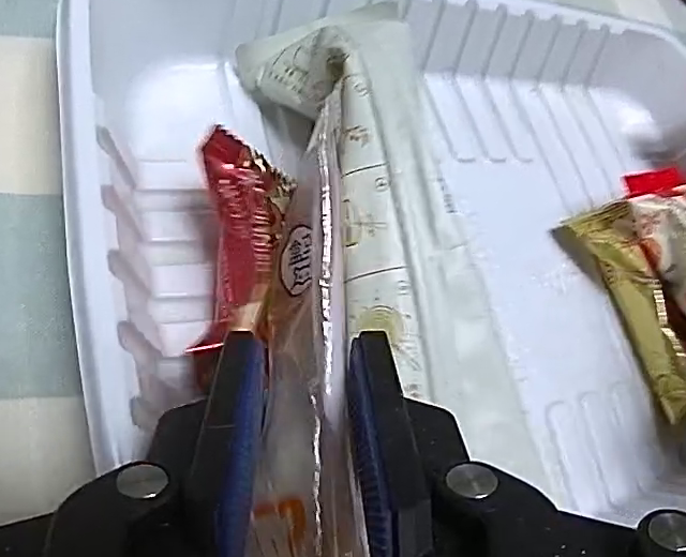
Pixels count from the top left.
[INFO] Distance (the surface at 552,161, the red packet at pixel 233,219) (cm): 14.1
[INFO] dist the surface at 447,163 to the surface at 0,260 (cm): 14.3
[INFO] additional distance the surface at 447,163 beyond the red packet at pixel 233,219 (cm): 6.5
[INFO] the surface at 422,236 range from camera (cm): 14.9
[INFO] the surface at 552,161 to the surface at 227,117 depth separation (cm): 5.2
